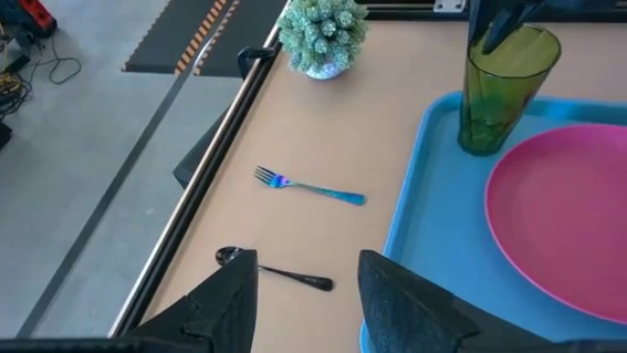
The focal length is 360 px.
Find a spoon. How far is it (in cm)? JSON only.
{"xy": [321, 282], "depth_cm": 48.3}
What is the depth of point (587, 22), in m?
0.568
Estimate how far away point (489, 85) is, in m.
0.400
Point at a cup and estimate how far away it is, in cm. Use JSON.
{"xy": [522, 65], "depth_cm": 42.1}
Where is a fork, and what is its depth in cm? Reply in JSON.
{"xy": [271, 178], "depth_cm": 58.9}
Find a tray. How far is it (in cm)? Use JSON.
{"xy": [441, 244], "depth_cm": 46.2}
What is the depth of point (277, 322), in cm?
47.7
